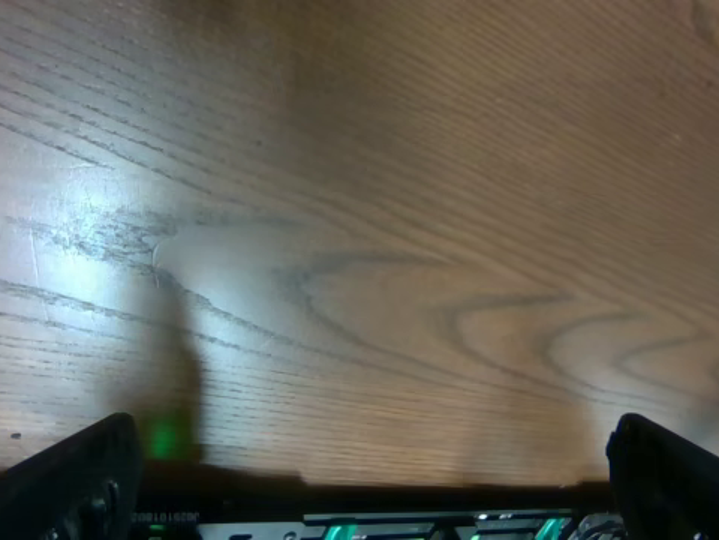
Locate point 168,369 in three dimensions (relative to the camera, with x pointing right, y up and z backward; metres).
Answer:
(-0.109, -0.057, -0.278)

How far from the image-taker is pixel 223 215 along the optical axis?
246mm

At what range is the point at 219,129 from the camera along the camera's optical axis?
0.743ft

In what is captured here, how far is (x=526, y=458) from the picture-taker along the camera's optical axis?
0.443 m

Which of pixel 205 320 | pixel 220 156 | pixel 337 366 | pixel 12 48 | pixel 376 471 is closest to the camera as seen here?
pixel 12 48

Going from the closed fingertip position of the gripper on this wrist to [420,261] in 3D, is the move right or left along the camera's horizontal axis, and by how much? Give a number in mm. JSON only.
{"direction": "right", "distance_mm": 36}

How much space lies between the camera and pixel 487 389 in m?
0.378

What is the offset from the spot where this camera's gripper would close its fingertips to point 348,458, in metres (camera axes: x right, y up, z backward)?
(-0.010, -0.107, -0.270)

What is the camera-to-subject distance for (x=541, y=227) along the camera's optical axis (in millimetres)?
317

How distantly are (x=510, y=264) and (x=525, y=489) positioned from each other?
0.270m

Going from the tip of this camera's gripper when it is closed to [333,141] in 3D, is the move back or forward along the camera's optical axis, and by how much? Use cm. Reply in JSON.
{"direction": "forward", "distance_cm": 15.1}

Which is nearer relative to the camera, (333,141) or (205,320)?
(333,141)

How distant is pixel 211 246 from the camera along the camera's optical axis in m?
0.252

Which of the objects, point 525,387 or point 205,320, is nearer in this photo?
point 205,320

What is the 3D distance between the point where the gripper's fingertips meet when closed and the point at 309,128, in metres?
0.179

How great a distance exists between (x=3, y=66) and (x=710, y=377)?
1.986 feet

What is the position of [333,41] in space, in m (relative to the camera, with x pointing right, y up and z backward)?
(-0.012, 0.105, -0.224)

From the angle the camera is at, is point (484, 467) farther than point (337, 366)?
Yes

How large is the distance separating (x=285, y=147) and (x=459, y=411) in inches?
9.82

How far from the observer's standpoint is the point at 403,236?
0.286m

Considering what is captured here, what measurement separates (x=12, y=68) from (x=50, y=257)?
82 mm

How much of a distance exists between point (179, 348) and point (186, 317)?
0.021 metres

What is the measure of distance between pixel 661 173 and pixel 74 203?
0.356 m

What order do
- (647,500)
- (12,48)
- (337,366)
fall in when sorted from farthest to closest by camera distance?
(337,366), (12,48), (647,500)

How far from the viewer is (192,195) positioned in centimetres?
23.7

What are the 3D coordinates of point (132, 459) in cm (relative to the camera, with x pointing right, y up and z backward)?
(-4.5, -3.7, -9.6)

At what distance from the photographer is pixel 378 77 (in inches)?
9.38
